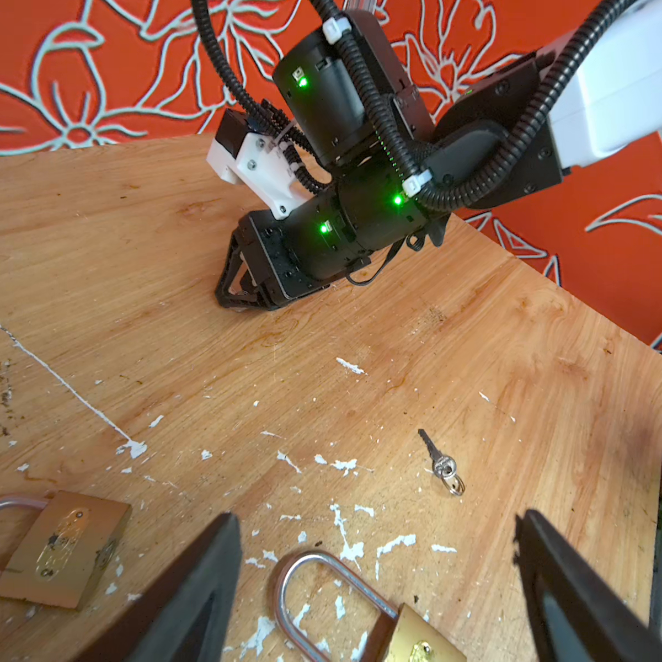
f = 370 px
Input: By the rule that equal-sized things look smaller with distance, which of two equal-sized objects at these positions would seem largest, the padlock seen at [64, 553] or the small silver key seen at [442, 460]?
Options: the padlock | the small silver key
Output: the padlock
Input: Would the camera flash's light be stronger by the time it reached the small silver key seen at [442, 460] than at the padlock?
Options: yes | no
Output: no
Input: Would the padlock sit on the left once the photo is rotated through 180 degrees?
Options: yes | no
Output: no
Input: Someone behind the camera has a finger on the small silver key seen at [442, 460]. Should I tell them to slide it right or left to reach the padlock?
Options: right | left
Output: left
